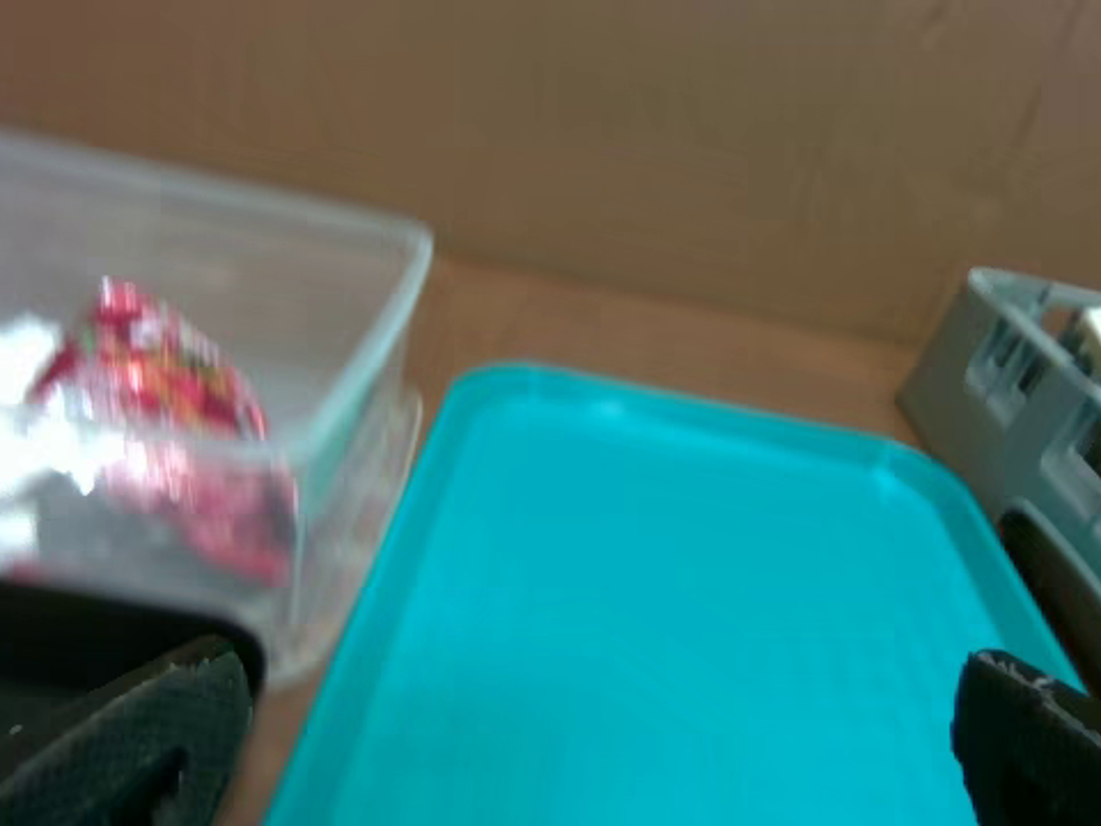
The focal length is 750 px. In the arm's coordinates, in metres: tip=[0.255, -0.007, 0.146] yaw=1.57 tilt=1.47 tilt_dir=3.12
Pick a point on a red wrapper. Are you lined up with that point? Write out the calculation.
Red wrapper: at (138, 370)
Spot straight below the gripper: below the picture
Gap right in the picture ≈ -0.164 m
Gap up in the picture ≈ 0.192 m
Picture right, in the arm's axes = (cos(yaw), sin(yaw)) = (cos(1.57), sin(1.57)) = (0.001, 1.000)
Picture up, in the arm's axes = (-sin(yaw), cos(yaw)) = (-1.000, 0.001)
Move = gap right × picture right + gap up × picture up = -0.164 × (0.001, 1.000) + 0.192 × (-1.000, 0.001) = (-0.192, -0.164) m
New position = tip + move = (0.255, -0.007) + (-0.192, -0.164) = (0.063, -0.171) m
Length of the move = √((-0.192)² + (-0.164)²) = 0.253 m
Lined up (within 0.02 m)? 0.253 ≥ 0.02, so no
